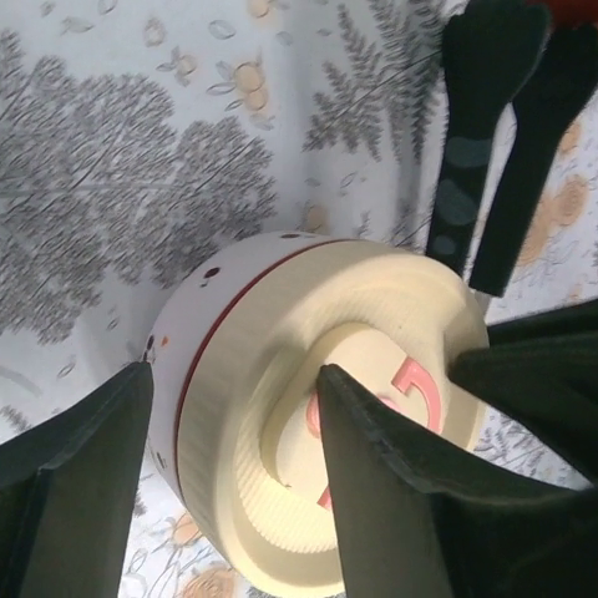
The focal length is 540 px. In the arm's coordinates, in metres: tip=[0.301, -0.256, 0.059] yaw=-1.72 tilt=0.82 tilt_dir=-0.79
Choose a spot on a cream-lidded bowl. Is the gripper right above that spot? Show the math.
Cream-lidded bowl: at (300, 302)
Where the gripper would land: (235, 372)
Gap right in the picture ≈ 0.012 m
Gap up in the picture ≈ 0.022 m
Picture right, in the arm's axes = (cos(yaw), sin(yaw)) = (cos(-1.72), sin(-1.72)) = (-0.149, -0.989)
Picture up, in the arm's axes = (-sin(yaw), cos(yaw)) = (0.989, -0.149)
Move = gap right × picture right + gap up × picture up = 0.012 × (-0.149, -0.989) + 0.022 × (0.989, -0.149) = (0.020, -0.015) m
New position = tip + move = (0.301, -0.256) + (0.020, -0.015) = (0.321, -0.271) m
Length of the move = √(0.020² + (-0.015)²) = 0.025 m
Lined up (within 0.02 m)? 0.025 ≥ 0.02, so no
